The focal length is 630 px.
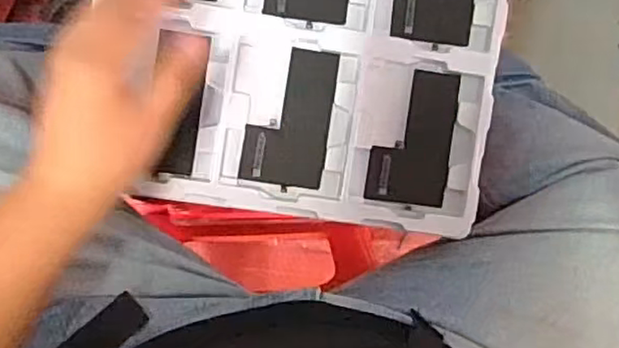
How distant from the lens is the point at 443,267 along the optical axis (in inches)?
19.97

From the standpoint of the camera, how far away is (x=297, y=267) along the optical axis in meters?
1.014

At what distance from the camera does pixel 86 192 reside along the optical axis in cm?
33.9

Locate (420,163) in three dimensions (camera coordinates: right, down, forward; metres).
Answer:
(0.090, -0.009, 0.513)

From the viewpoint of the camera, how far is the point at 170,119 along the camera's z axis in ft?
1.181

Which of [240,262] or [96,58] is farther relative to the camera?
[240,262]

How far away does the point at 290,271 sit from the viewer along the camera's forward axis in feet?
3.310

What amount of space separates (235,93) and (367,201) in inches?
5.30

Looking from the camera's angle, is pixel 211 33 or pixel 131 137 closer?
pixel 131 137

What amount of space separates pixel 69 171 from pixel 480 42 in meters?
0.335

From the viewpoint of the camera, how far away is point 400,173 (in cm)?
51.2

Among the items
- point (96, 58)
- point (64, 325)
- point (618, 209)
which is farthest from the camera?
point (618, 209)

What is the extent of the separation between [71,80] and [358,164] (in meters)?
0.244

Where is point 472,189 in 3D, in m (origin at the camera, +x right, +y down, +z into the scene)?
(0.132, 0.013, 0.510)

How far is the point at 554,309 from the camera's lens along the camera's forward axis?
18.38 inches

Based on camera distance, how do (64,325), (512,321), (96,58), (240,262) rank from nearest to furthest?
(96,58) → (64,325) → (512,321) → (240,262)

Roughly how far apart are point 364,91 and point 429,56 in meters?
0.060

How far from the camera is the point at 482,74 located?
50.7cm

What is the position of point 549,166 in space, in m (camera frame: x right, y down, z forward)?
(0.226, -0.007, 0.594)

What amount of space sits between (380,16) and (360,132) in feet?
0.306

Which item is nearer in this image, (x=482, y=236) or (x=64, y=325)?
(x=64, y=325)

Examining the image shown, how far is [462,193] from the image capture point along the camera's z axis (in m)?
0.510

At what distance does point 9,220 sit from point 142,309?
0.119 meters
